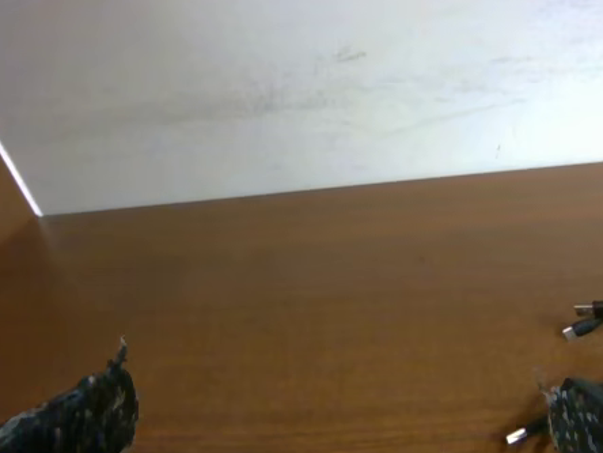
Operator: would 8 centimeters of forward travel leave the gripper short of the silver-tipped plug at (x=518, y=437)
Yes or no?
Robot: yes
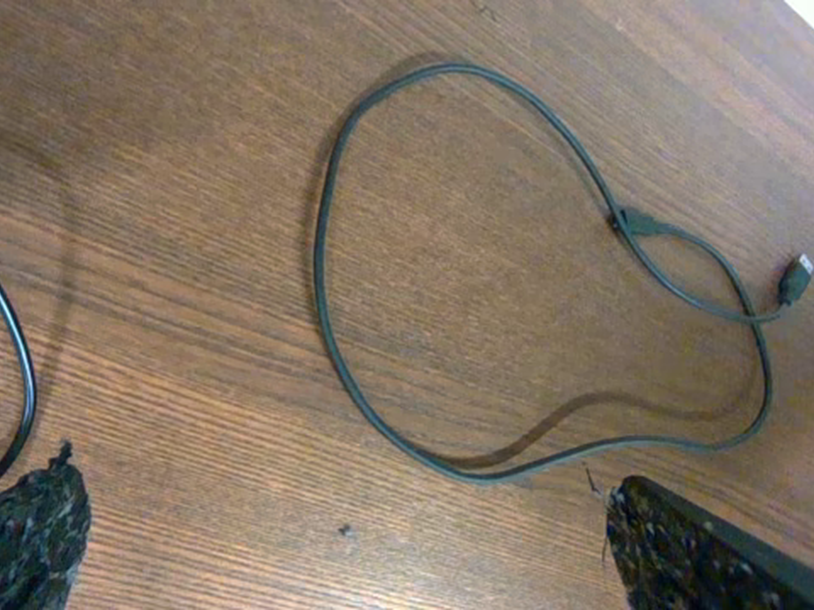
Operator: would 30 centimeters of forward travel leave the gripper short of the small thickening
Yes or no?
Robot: no
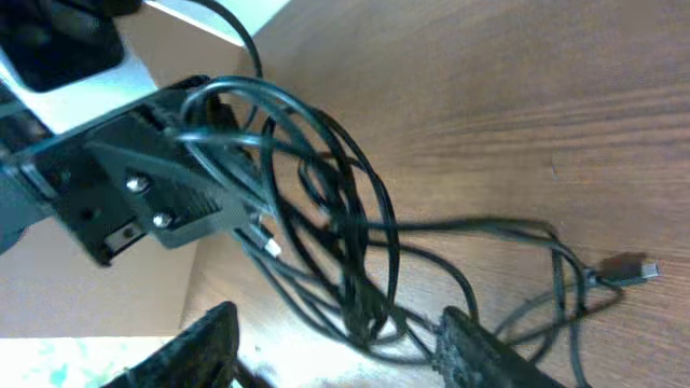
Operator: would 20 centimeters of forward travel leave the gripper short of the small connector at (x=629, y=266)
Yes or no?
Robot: no
